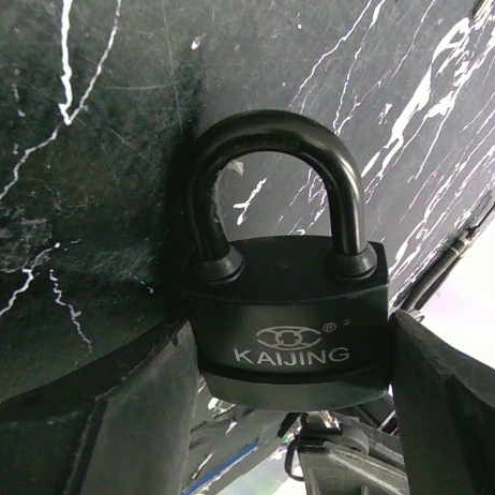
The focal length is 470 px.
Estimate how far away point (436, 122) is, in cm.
20.9
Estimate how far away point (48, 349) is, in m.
0.108
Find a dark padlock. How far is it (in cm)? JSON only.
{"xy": [285, 294], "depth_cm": 11.4}
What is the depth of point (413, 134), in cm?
19.5
